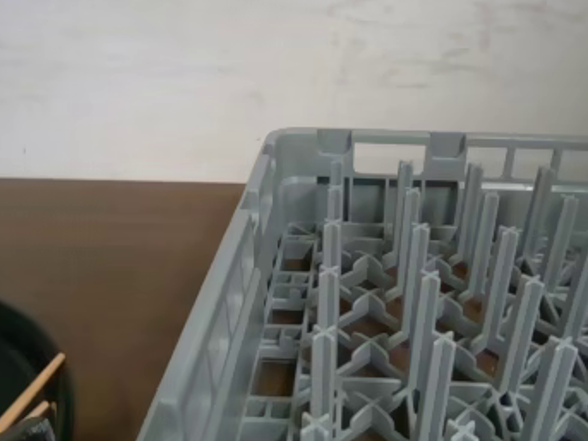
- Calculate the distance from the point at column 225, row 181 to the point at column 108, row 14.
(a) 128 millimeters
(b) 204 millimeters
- b
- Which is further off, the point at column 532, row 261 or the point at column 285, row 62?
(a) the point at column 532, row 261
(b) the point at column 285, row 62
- b
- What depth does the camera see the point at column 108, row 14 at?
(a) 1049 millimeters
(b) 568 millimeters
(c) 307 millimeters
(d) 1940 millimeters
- b
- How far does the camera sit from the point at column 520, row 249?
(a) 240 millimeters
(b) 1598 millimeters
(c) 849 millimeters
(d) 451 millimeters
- d
